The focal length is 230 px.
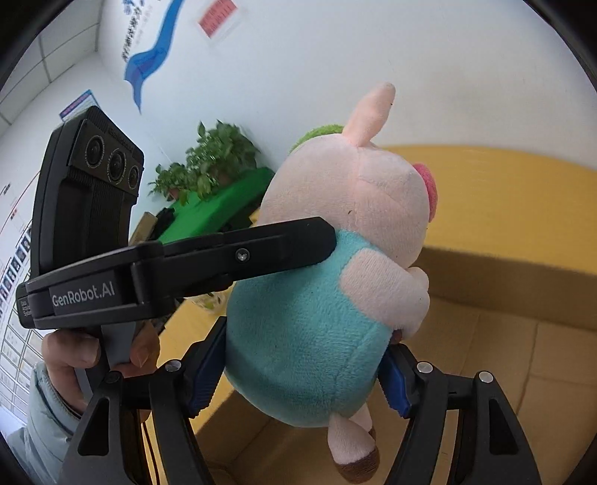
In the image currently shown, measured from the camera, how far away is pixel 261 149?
1002 mm

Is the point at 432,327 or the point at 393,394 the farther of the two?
the point at 432,327

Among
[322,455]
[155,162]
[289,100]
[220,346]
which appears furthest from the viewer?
[155,162]

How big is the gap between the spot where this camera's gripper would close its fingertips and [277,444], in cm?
19.3

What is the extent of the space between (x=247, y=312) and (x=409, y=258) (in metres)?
0.09

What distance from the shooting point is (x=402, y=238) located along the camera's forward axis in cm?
10.4

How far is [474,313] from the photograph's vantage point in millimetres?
197

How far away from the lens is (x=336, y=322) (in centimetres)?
8.9

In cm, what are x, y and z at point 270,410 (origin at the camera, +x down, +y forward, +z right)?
(7.6, 9.7, -1.4)

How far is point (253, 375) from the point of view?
0.10 m

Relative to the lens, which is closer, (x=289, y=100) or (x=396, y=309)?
(x=396, y=309)

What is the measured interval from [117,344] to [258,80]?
3.029ft

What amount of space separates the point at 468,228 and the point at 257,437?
41.5 cm

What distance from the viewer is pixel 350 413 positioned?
0.09m

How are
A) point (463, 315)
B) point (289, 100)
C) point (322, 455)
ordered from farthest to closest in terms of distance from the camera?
point (289, 100) > point (463, 315) > point (322, 455)

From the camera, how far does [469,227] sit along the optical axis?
0.28m

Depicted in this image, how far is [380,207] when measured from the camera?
0.10m

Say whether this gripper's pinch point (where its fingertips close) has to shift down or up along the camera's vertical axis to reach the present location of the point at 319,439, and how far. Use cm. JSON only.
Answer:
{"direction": "down", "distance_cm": 15.6}

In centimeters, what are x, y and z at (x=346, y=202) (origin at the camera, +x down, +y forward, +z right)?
(-2.6, 10.0, 2.2)

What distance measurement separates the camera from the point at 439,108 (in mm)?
412

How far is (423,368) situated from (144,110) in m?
2.25

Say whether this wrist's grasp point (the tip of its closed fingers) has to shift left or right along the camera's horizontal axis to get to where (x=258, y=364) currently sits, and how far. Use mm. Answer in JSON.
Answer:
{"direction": "left", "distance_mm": 20}

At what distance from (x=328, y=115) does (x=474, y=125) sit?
1.528 ft

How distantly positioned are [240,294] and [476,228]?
1.136ft

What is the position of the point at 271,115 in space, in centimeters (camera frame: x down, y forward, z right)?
(-57.7, 79.0, -11.1)

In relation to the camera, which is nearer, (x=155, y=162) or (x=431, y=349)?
(x=431, y=349)

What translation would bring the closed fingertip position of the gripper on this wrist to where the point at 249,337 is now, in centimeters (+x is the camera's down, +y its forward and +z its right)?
(0.0, -2.9, -2.4)
